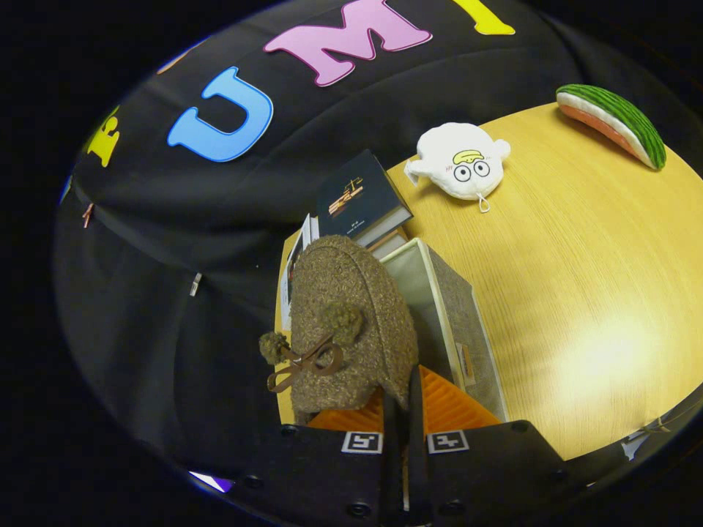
What distance is the surface at (545, 307) from the camera at in meters? Tell me briefly.
Answer: 0.236 meters, roughly.
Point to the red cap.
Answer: I don't see a red cap.
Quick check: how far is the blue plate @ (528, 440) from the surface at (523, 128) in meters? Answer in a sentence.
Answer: This image doesn't seem to have a blue plate in it.
Please tell me the depth of the surface at (389, 115) as seen from the camera. I need it in meters. Tell me briefly.
Answer: Looks like 0.550 meters.
Estimate depth: the wooden table @ (589, 293). I need it in meters. Answer in a sentence.
Answer: The depth is 0.193 meters.
